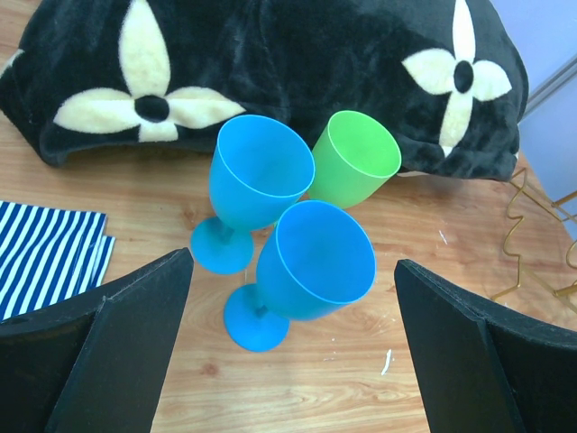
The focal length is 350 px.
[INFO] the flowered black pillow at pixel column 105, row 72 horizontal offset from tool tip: left by 16.7 centimetres
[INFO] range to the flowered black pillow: 30.0 centimetres
